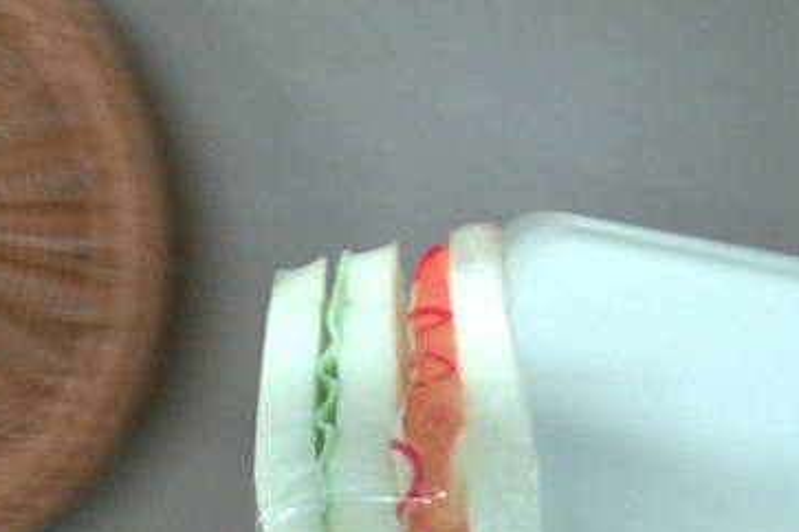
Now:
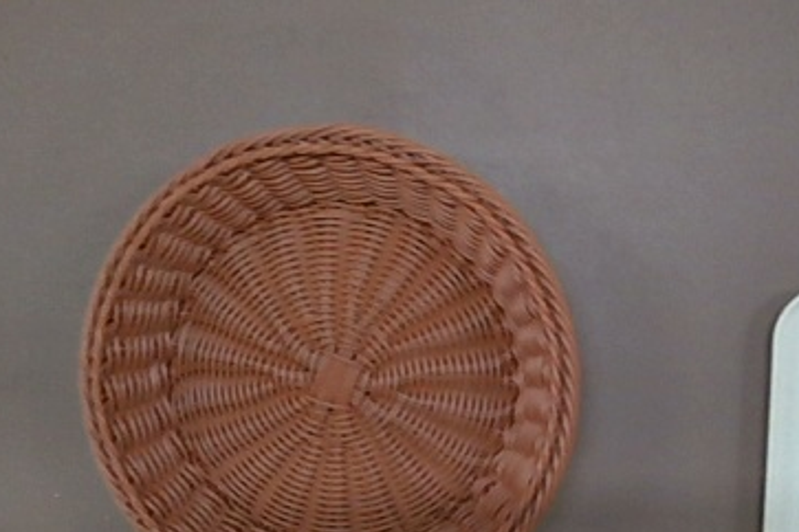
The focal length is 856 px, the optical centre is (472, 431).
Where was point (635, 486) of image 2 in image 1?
hidden
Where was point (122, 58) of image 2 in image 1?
out of view
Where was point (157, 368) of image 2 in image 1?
out of view
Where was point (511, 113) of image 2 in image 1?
out of view
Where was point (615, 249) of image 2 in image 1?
[277, 112]
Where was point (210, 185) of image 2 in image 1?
out of view
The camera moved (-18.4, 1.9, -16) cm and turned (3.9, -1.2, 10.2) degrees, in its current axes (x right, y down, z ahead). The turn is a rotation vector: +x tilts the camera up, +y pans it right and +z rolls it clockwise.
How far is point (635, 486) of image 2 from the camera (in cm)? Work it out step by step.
Same point in image 1: hidden, so can't triangulate
Estimated depth ≈ 54.9 cm
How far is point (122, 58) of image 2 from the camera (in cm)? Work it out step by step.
Same point in image 1: out of view, so can't triangulate
Estimated depth ≈ 52.9 cm
